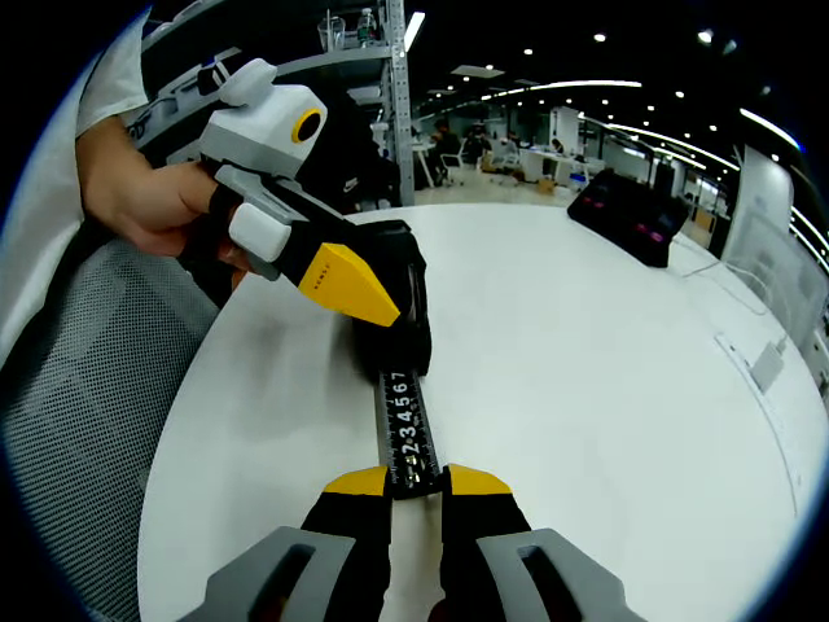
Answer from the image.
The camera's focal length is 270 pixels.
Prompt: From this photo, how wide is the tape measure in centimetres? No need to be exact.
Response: 2 cm

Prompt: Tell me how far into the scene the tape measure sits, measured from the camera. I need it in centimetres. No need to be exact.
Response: 14 cm

